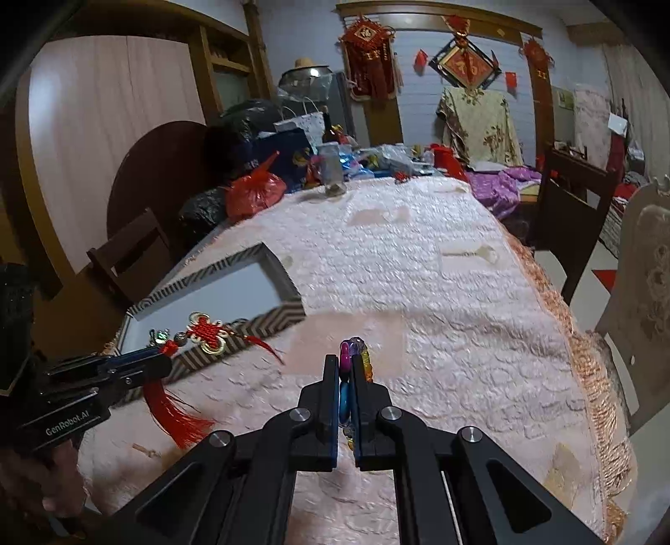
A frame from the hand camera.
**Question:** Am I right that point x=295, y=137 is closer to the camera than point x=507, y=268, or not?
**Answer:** No.

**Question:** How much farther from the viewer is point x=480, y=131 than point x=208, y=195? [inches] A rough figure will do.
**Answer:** 43in more distance.

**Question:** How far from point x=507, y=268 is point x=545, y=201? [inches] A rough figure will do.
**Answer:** Estimated: 28in.

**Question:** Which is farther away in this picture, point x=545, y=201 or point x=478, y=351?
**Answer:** That's point x=545, y=201.

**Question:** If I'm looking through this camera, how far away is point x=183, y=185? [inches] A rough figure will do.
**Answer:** Approximately 46in.

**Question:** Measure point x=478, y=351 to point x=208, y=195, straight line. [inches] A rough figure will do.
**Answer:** Somewhere around 45in.

